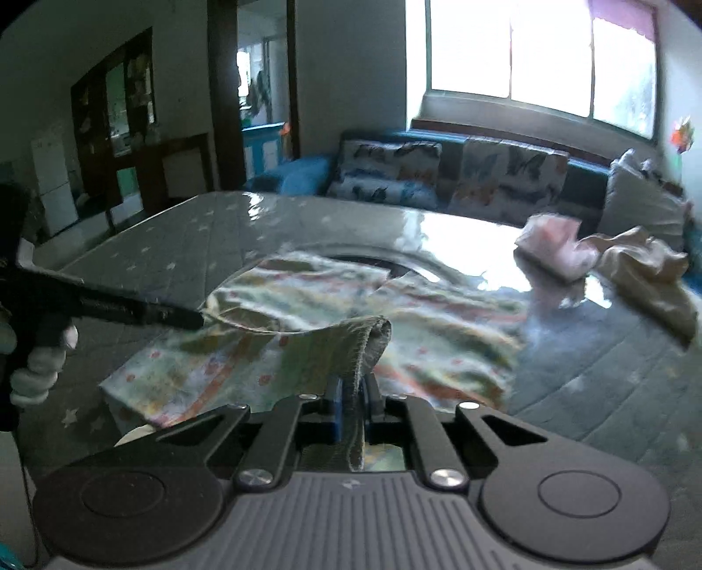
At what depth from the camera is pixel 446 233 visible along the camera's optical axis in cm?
52.3

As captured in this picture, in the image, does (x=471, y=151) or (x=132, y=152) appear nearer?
(x=471, y=151)

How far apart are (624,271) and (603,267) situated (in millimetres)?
43

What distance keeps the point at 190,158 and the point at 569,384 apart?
3172mm

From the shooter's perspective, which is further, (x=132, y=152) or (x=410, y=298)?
(x=132, y=152)

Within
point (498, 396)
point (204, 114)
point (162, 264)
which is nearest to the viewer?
point (498, 396)

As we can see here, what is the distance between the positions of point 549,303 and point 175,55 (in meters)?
3.42

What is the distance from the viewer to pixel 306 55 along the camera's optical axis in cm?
176.3

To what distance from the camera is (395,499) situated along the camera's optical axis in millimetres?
49

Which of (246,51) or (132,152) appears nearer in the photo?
(132,152)

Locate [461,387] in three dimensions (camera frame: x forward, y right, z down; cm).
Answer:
(24.3, 8.8, 6.8)

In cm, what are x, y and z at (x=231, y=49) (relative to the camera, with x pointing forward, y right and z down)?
(204.2, -104.4, -220.2)

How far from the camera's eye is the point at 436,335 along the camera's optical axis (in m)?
0.31

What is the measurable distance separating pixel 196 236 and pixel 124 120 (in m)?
4.07

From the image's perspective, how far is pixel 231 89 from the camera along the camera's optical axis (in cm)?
225.4

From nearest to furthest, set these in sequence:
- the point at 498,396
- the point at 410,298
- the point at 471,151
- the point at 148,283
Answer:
1. the point at 498,396
2. the point at 410,298
3. the point at 148,283
4. the point at 471,151

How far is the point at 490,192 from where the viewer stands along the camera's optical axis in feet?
5.22

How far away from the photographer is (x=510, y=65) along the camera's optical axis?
1.86 meters

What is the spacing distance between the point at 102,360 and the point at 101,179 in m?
4.64

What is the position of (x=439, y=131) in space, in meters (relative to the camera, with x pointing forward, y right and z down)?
(1.929, 0.597, -1.156)

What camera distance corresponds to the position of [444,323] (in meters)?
0.32

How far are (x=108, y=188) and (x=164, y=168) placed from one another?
1499 millimetres

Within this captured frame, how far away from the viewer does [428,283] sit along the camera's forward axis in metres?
0.39
